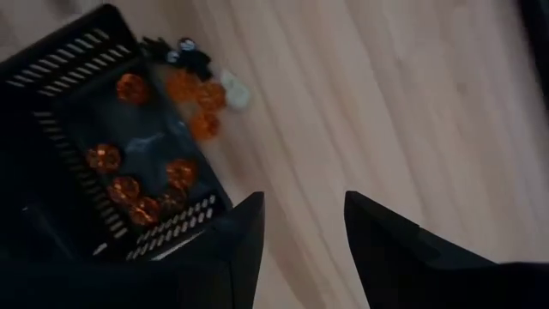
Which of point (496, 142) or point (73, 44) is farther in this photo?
point (496, 142)

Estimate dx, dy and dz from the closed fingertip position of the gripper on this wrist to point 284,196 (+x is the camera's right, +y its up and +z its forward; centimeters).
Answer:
(-0.4, -1.6, 13.4)

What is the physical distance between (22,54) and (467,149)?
343mm

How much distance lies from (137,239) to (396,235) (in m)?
0.221

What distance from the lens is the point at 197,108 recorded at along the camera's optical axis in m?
0.227

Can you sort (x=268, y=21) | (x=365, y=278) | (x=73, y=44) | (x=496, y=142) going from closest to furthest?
1. (x=365, y=278)
2. (x=73, y=44)
3. (x=268, y=21)
4. (x=496, y=142)

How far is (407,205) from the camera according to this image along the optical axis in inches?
9.84

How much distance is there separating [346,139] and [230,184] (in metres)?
0.107

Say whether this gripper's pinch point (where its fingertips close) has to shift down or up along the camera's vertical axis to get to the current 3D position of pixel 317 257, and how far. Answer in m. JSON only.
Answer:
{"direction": "down", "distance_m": 0.072}

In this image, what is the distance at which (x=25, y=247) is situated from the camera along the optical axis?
0.194 metres

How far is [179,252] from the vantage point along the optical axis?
2.41 inches

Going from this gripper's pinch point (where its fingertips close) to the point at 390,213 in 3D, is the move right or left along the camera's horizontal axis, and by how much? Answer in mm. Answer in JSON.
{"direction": "right", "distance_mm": 24}

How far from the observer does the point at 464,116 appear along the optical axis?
0.243m

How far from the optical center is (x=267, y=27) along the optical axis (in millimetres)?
226

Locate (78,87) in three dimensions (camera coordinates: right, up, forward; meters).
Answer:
(-0.159, 0.056, 0.220)

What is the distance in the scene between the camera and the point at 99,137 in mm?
228

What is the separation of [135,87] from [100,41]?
0.127ft

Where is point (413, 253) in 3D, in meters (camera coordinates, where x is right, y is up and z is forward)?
(0.030, -0.021, 0.061)

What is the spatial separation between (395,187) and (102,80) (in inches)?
10.38

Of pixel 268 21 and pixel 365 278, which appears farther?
pixel 268 21

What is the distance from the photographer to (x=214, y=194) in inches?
9.10

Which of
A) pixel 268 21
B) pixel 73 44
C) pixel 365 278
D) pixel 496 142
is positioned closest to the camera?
pixel 365 278

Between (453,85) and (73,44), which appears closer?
(73,44)

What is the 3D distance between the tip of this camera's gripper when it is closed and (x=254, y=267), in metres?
0.033

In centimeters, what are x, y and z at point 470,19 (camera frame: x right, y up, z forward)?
(16.4, 11.7, 23.4)

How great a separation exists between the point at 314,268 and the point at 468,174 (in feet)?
0.536

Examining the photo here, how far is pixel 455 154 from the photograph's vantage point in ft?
0.810
